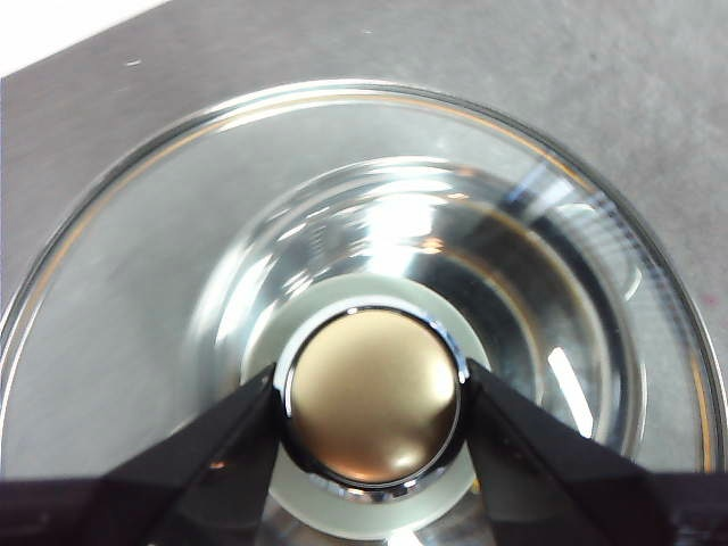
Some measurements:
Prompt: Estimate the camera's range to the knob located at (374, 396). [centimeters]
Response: around 10.8 centimeters

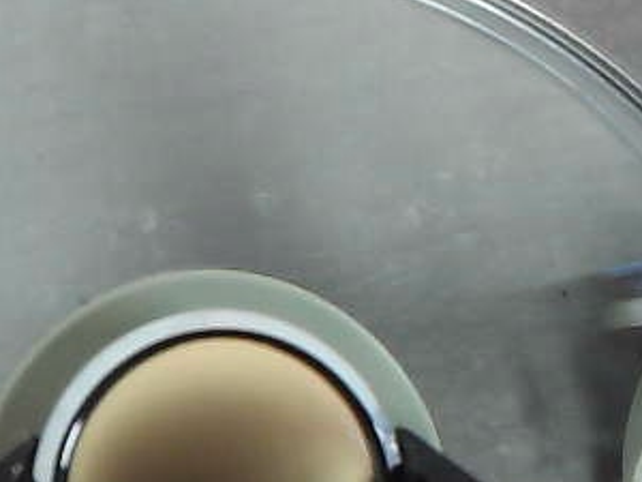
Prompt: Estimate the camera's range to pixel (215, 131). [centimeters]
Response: around 57.5 centimeters

